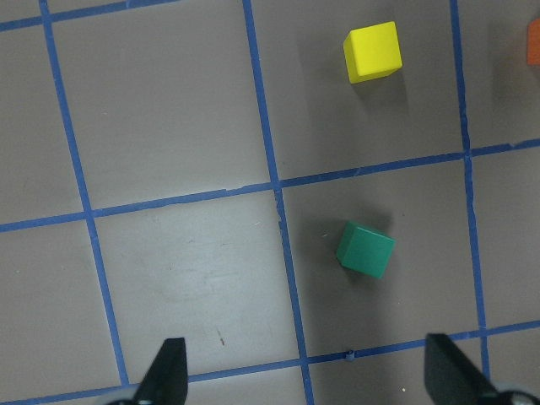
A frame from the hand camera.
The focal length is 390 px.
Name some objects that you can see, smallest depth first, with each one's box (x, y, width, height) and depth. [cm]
yellow cube: [343, 21, 59, 63]; 42.2 cm
green cube: [337, 221, 58, 57]; 44.7 cm

